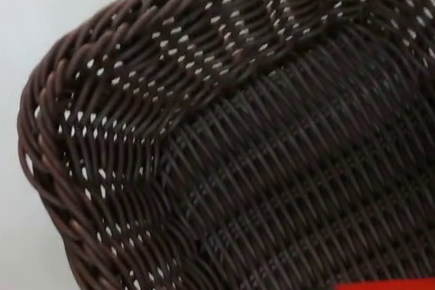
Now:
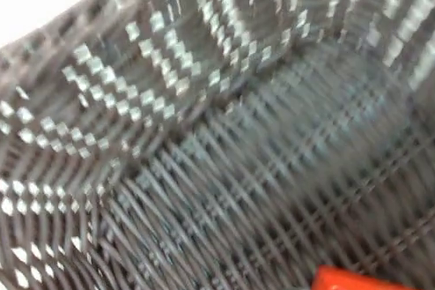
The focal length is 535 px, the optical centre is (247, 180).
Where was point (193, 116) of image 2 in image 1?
[242, 77]
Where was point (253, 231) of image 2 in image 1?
[284, 174]
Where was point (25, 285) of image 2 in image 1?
[107, 198]
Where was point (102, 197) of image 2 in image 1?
[163, 137]
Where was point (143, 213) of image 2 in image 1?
[196, 152]
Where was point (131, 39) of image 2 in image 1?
[206, 8]
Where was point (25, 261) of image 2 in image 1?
[107, 180]
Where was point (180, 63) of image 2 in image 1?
[238, 31]
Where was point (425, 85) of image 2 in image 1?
out of view
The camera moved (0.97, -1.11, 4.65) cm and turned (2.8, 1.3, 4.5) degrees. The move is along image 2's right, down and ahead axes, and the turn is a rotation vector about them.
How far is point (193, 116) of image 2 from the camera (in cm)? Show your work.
Match in image 1: (242, 77)
Lens distortion: small
Without the rotation = (242, 77) rotated by (-2.8, -1.3, -4.5) degrees = (223, 105)
Disparity in x = 223 - 193 = 30 px
Pixels from centre = 223 - 247 = -24 px
Depth = (focal length * move right - pixels from centre * move ahead) / disparity = (535 * 0.97 - (-24) * 4.65) / 30 = (518.95 - (-111.6)) / 30 = 630.55 / 30 = 21.0 cm
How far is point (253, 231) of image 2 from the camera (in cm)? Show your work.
Match in image 1: (284, 174)
Lens distortion: small
Without the rotation = (284, 174) rotated by (-2.8, -1.3, -4.5) degrees = (272, 198)
Disparity in y = 198 - 231 = -33 px
Pixels from centre = 198 - 180 = 18 px
Depth = (focal length * move down - pixels from centre * move ahead) / disparity = (535 * (-1.11) - 18 * 4.65) / (-33) = (-593.85 - 83.7) / (-33) = -677.55 / (-33) = 20.5 cm
